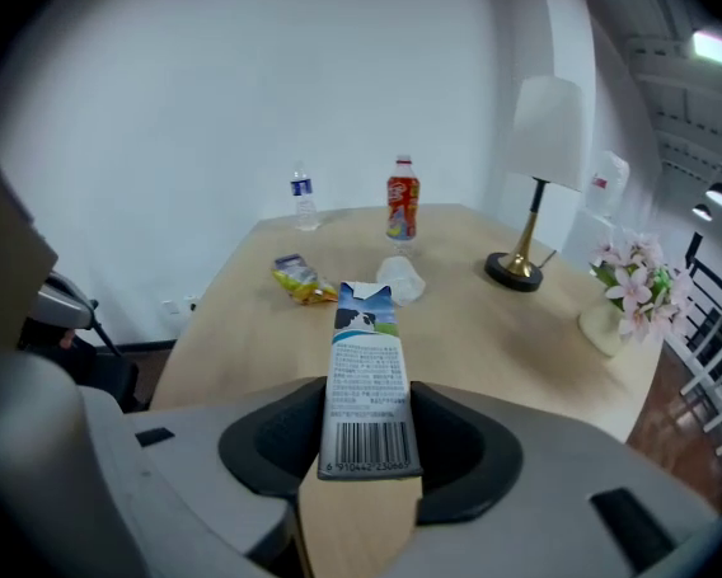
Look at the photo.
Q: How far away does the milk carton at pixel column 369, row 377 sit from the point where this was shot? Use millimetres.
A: 90 mm.
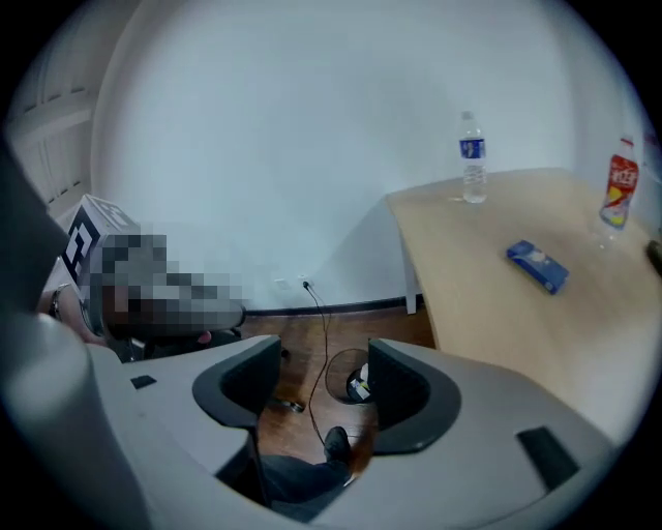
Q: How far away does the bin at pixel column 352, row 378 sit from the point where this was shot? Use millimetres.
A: 732 mm.
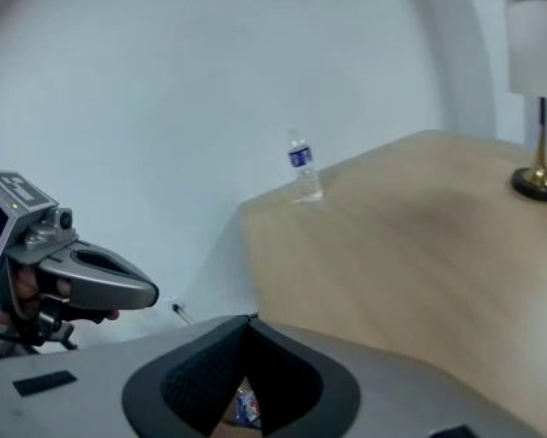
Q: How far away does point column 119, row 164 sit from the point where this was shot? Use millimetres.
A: 622 mm.
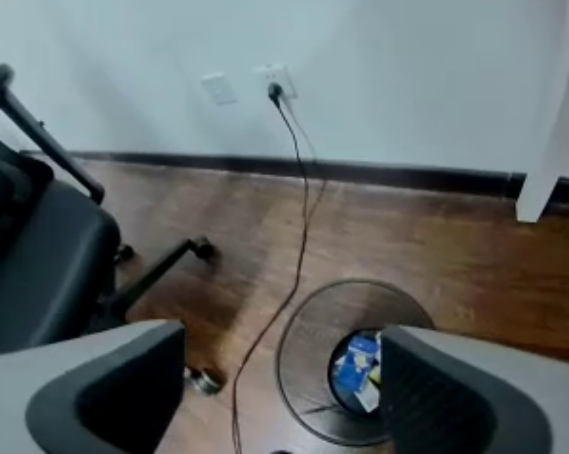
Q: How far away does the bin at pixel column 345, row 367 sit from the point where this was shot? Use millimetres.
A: 561 mm.
